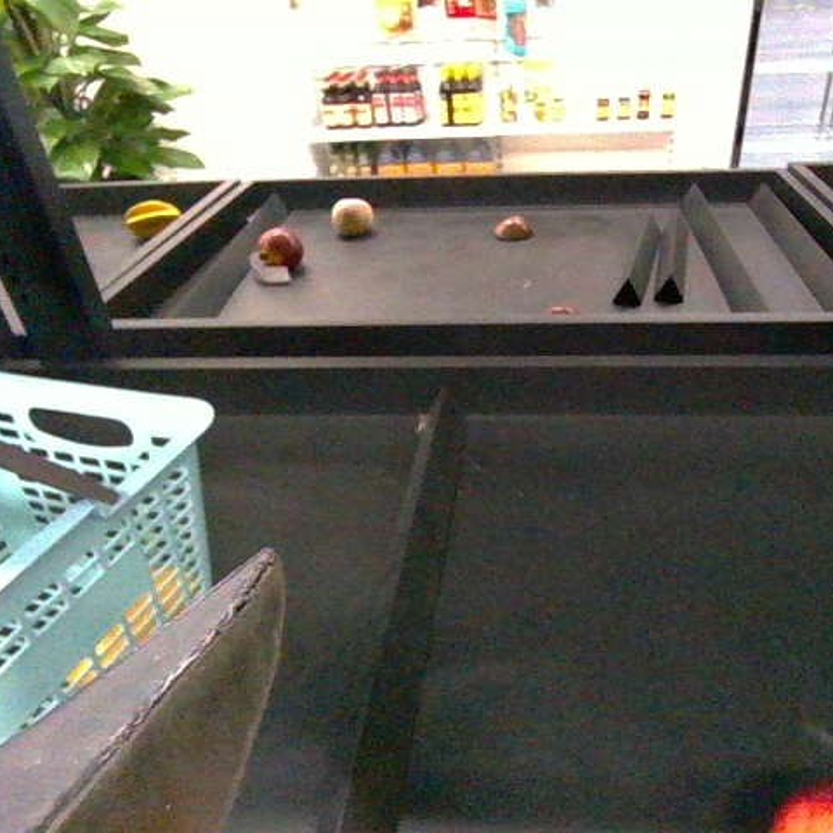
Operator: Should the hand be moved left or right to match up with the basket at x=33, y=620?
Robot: Left, I think.
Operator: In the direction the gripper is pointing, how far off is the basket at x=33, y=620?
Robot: Estimated 19.9 cm.
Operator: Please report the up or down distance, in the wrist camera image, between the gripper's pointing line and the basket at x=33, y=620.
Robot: 21.6 cm down.
